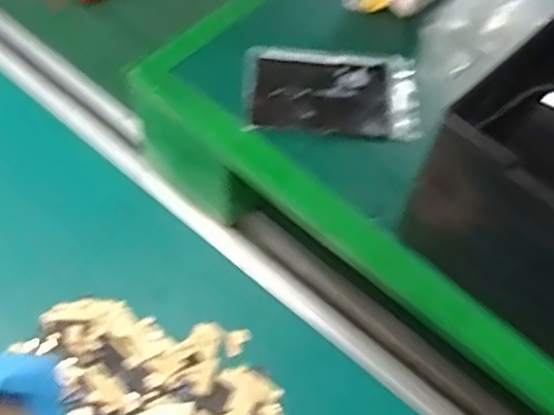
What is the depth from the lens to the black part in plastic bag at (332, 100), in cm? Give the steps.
Edge pixels: (244, 88), (419, 102)
Actual size across the view ~ 11.8 cm
Size in the image = sqrt((419 - 244)**2 + (102 - 88)**2) = 176 px
Focal length ~ 700 px
Distance = focal length * actual size / size in the image = 700 * 11.8 / 176 = 46.9 cm
